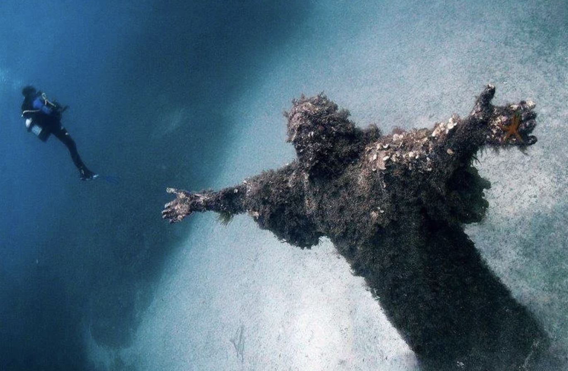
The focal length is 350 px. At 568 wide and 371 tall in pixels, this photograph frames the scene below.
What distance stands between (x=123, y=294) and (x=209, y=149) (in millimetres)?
7550

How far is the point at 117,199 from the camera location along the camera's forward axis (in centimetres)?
1736

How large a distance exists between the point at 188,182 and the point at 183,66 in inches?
275

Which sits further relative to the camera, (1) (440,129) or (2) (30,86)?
(2) (30,86)

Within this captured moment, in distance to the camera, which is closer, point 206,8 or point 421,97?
point 421,97

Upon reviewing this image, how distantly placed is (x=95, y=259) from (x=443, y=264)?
17358 millimetres

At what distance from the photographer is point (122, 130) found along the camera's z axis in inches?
789

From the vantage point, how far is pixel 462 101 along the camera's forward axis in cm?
820

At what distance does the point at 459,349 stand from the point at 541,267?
6.87 ft

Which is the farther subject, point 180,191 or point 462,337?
point 180,191

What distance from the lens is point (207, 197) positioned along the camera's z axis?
19.2 feet

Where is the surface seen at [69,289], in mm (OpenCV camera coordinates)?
(-11189, 5384, 18234)

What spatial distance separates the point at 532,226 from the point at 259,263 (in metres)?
6.89

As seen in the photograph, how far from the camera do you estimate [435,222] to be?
4250mm

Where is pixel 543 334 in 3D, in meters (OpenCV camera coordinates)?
(3.41, 1.96, 4.61)

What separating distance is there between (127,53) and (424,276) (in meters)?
23.4

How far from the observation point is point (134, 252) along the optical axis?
15.8 meters

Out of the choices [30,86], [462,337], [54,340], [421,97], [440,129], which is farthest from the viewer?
[54,340]

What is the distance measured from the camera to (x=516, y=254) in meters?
5.71

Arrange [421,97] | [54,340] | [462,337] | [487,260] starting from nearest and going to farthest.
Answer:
[462,337] < [487,260] < [421,97] < [54,340]

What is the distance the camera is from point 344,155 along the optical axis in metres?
4.57

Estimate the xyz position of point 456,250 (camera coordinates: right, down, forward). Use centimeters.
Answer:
(215, 80, 437)

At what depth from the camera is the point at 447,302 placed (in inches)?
169
